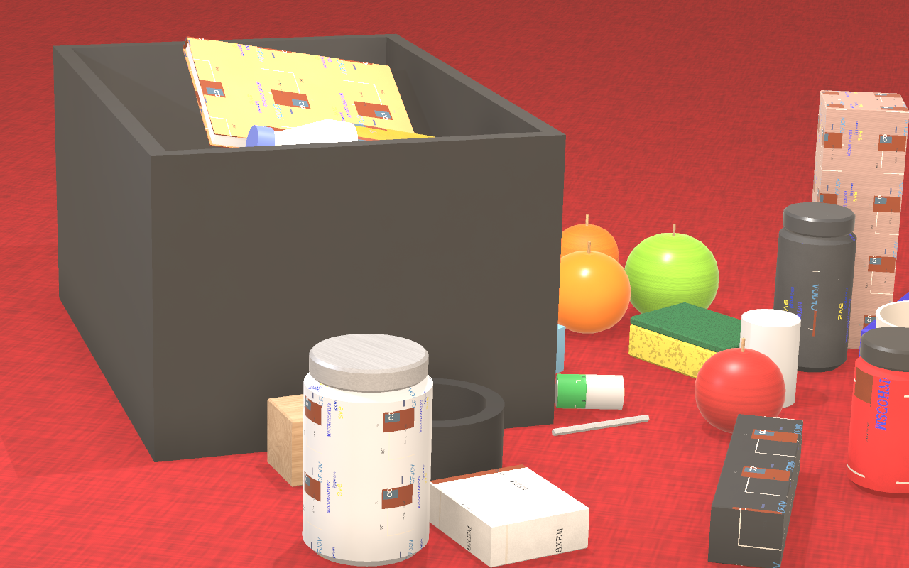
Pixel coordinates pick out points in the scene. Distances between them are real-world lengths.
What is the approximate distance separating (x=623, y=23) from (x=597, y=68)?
0.349 metres

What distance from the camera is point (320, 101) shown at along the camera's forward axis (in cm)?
180.1

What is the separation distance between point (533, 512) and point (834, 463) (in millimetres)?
284

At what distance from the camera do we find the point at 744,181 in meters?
2.389

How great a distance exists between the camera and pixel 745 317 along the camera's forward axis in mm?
1701

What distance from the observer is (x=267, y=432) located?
5.193 feet

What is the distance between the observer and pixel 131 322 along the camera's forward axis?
1609 millimetres

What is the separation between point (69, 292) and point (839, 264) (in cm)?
63.6

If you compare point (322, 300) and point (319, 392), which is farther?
point (322, 300)

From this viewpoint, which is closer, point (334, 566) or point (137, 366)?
point (334, 566)

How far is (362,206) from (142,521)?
270mm

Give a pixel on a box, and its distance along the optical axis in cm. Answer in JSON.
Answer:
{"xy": [864, 187], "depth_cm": 180.7}

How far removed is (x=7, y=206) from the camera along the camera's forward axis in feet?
7.234

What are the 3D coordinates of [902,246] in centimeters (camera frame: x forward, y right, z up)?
(215.6, 43.3, 3.6)

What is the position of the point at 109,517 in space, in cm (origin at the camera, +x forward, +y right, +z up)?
(146.5, -22.7, -15.3)

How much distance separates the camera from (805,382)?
1764 millimetres

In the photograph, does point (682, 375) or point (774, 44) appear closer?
point (682, 375)

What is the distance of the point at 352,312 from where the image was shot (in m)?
1.578
